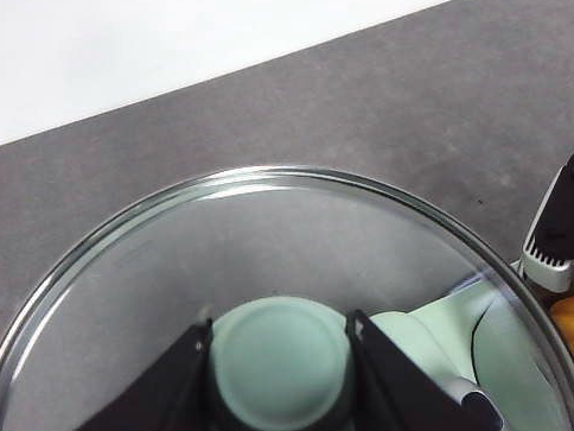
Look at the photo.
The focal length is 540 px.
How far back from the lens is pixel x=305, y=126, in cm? 59.6
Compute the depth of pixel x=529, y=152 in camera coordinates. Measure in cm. 57.2
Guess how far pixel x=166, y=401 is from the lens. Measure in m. 0.086
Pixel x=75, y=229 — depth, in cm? 51.3
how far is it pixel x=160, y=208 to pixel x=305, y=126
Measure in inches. 17.6
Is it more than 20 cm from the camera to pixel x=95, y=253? Nope.
